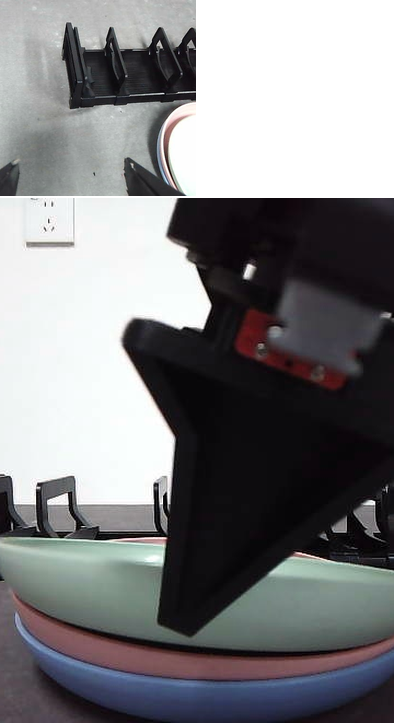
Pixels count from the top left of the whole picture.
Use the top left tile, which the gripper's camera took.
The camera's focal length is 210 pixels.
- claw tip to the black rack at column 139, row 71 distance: 344 mm
